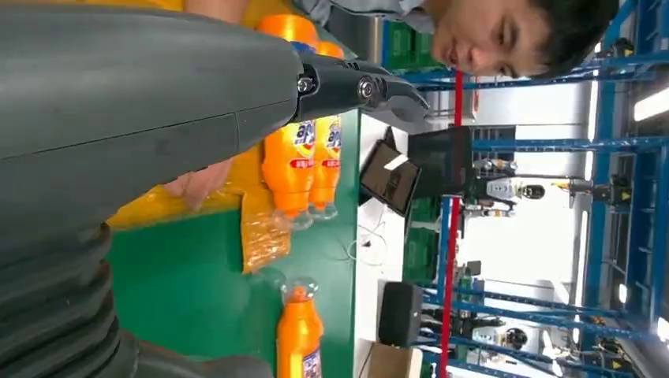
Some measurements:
Give me the direct distance from the spot at pixel 317,278 to the spot at pixel 274,357. Use cm. Digits only.
Answer: 18.7
Work out how far the spot at pixel 121,275 is from the camera's viewpoint. Use cm. Digits only.
Answer: 33.0
depth from camera for the spot at pixel 274,357
Use cm. Digits only.
Answer: 57.0
Find the depth of the spot at pixel 317,278. Use cm. Digits only.
Answer: 71.6
